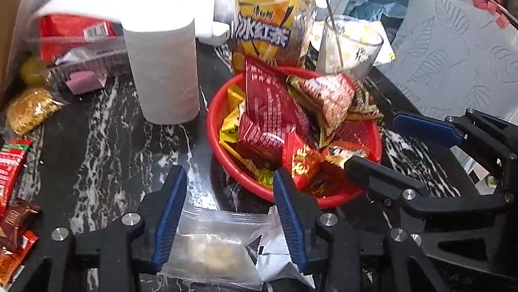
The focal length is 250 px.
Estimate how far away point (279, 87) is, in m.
0.23
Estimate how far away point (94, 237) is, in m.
0.07
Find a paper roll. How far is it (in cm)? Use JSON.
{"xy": [160, 40], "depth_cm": 21.7}
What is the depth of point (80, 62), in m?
0.32
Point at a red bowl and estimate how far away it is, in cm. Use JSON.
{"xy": [362, 132], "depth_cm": 23.2}
